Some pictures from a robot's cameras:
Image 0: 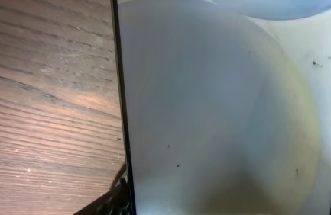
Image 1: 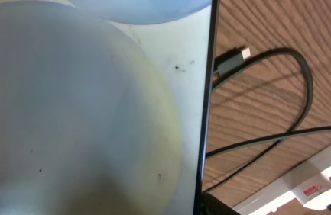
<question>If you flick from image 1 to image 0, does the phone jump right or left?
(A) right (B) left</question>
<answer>(A) right</answer>
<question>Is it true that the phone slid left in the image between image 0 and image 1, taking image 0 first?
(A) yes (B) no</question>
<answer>(A) yes</answer>
